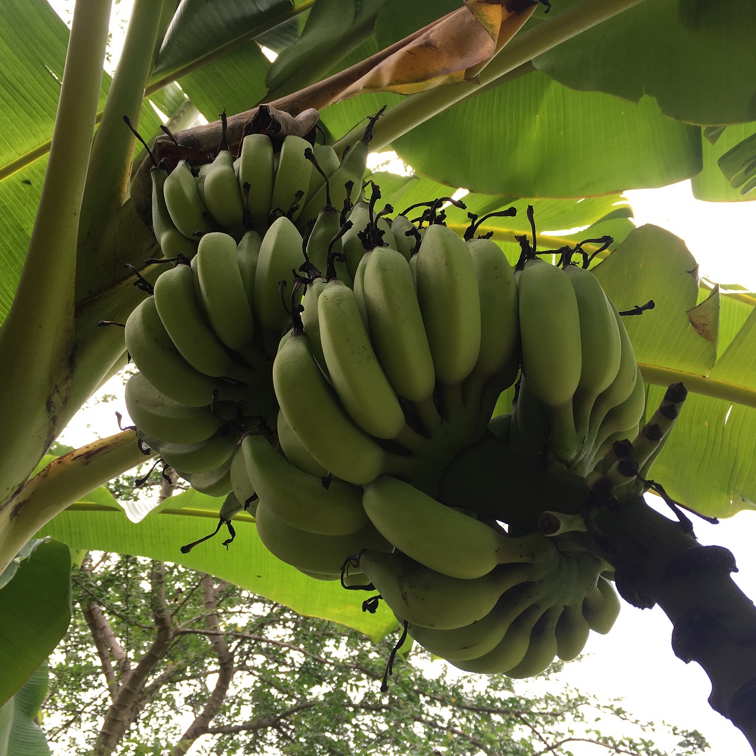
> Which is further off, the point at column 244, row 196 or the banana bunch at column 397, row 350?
Checking the point at column 244, row 196 against the banana bunch at column 397, row 350, the farther from the camera turns out to be the point at column 244, row 196.
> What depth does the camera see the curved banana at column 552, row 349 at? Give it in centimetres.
By my estimate, the curved banana at column 552, row 349 is 57.3 centimeters from the camera.
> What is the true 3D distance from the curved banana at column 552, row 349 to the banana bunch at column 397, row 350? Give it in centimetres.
The estimated distance from the banana bunch at column 397, row 350 to the curved banana at column 552, row 349 is 9.6 centimeters.
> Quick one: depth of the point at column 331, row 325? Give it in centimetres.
From where the picture was taken, the point at column 331, row 325 is about 56.3 centimeters away.
